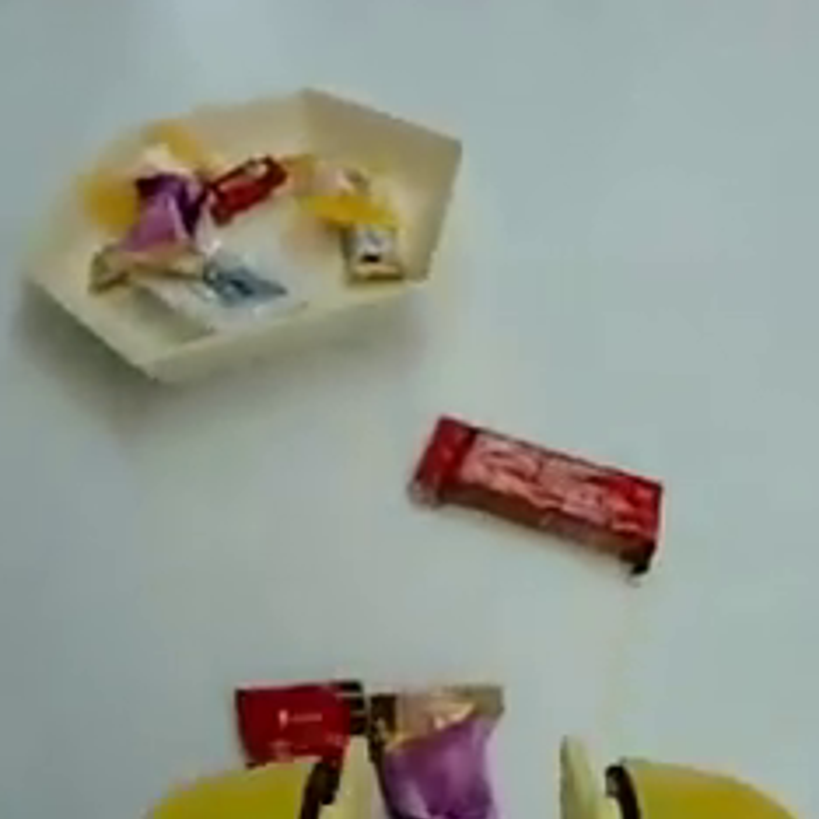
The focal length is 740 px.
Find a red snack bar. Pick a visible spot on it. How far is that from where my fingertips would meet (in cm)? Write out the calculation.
Where the fingertips would meet: pixel (538, 746), depth ≈ 12.8 cm
Red snack bar: pixel (484, 470), depth ≈ 25.0 cm
Forward = object depth − fingertip depth = 25.0 − 12.8 = 12.2 cm
Right of the fingertips ≈ -0.9 cm
Down from the fingertips ≈ -4.7 cm
Distance = √(forward² + right² + down²) = √(12.2² + (-0.9)² + (-4.7)²) = 13.1 cm
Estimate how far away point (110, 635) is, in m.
0.21
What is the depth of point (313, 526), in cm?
24.6
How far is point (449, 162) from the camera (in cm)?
34.6
